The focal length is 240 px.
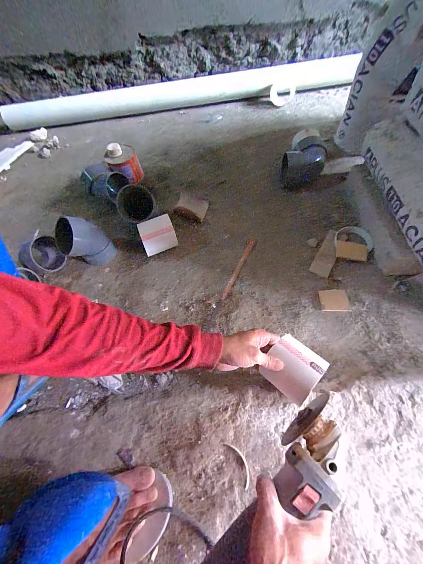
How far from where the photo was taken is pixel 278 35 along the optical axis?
117.0 centimetres

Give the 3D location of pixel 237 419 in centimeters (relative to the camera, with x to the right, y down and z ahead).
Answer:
(4.7, 24.7, 43.8)

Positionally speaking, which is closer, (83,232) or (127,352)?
(127,352)

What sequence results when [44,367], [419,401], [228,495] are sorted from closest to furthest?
[44,367]
[228,495]
[419,401]

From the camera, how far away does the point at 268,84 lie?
1.047 metres

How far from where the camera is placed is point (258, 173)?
0.806 m

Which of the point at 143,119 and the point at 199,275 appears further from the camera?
the point at 143,119

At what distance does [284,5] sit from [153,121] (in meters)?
0.727

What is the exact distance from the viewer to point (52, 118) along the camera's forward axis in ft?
3.949

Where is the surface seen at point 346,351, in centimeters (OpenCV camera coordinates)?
(28.9, 14.7, 52.0)

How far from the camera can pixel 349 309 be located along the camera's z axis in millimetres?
563

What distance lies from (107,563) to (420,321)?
0.715 metres

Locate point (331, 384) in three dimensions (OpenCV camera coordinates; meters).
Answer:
(0.230, 0.197, 0.468)

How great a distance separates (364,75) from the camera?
0.713 m

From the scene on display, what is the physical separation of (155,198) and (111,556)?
0.814 meters

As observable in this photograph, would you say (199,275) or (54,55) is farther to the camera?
(54,55)

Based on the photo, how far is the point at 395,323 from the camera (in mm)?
542

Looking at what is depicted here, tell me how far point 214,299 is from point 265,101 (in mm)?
1033

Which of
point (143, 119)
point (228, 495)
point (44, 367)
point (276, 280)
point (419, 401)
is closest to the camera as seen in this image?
point (44, 367)

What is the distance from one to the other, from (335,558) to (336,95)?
149.1 centimetres

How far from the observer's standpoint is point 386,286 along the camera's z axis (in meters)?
0.583

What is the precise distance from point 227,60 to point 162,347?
1486mm

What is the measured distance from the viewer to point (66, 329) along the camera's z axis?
302 mm
